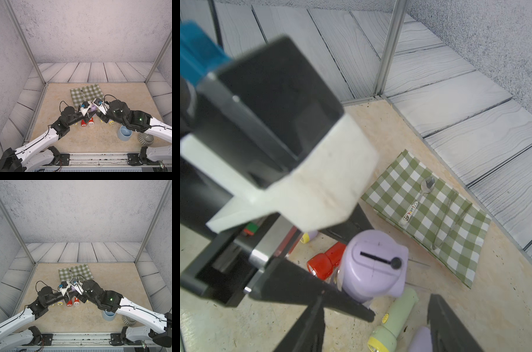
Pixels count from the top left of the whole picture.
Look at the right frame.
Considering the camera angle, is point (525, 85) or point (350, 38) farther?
point (350, 38)

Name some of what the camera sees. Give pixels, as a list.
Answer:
- red flashlights [327, 262]

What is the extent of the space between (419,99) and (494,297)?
1.880 feet

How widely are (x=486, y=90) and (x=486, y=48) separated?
9.3 cm

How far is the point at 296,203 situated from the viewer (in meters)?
0.063

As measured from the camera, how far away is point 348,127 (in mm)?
66

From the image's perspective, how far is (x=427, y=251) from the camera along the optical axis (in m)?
0.443

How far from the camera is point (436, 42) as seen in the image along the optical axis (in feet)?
1.873

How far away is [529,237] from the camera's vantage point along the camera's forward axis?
0.475 metres

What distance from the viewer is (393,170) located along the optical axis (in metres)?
0.544

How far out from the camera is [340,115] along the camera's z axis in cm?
6.6

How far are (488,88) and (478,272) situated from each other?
1.443 ft

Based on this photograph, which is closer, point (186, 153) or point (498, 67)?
point (186, 153)

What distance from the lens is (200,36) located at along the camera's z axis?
62 mm

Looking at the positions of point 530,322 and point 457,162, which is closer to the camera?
point 530,322

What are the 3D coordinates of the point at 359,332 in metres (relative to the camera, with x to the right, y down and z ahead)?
(0.006, 0.262, 0.340)

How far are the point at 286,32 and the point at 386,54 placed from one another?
12.44 inches

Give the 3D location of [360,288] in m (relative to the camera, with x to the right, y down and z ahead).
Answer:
(0.003, 0.058, 0.107)
